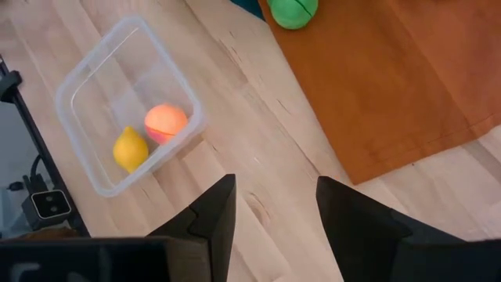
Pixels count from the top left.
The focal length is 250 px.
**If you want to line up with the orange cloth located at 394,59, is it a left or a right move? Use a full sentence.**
In the photo, the orange cloth located at 394,59 is found to the right of the gripper.

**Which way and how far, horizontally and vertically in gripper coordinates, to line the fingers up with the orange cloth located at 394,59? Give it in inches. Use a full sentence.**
Aligning the claw with the orange cloth located at 394,59 in the tool frame takes 5.6 inches right and 1.8 inches up.

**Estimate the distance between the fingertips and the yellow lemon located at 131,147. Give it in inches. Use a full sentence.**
The separation between the fingertips and the yellow lemon located at 131,147 measures 10.6 inches.

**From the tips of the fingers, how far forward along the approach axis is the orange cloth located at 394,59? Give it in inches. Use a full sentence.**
The forward offset of the orange cloth located at 394,59 from the gripper's fingertips along the gripper's pointing direction is 7.2 inches.

